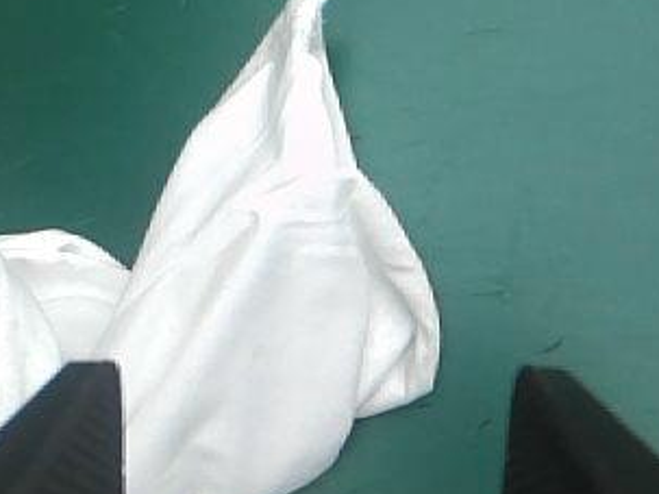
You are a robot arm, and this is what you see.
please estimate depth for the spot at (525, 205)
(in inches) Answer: Close to 13.6 inches.
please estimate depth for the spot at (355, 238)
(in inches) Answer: Close to 12.7 inches.
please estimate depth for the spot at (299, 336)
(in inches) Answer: Close to 12.9 inches.
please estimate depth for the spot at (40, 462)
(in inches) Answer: Close to 3.7 inches.
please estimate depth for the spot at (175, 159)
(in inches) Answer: Close to 14.2 inches.
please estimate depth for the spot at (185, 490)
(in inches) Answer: Close to 13.4 inches.
